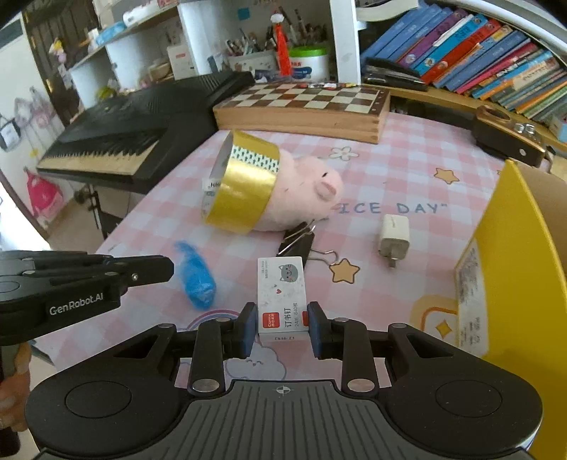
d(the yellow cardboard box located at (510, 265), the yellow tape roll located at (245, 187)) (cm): 18.3
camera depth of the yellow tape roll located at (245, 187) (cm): 19.2
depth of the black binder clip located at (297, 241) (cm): 23.0
